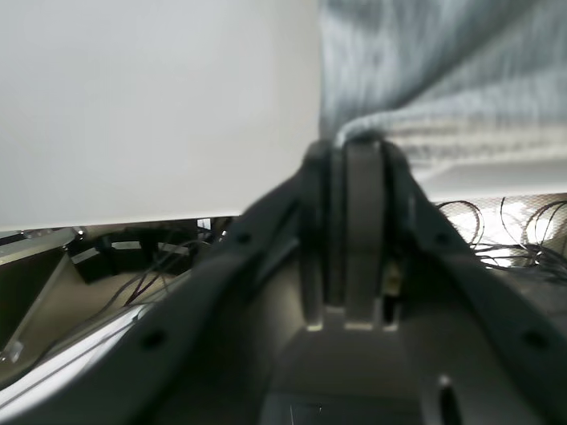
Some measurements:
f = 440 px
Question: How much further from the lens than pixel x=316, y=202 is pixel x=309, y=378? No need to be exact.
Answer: 453 millimetres.

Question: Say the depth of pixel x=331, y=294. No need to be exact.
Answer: Close to 101 millimetres.

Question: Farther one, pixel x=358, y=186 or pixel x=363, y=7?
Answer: It's pixel x=363, y=7.

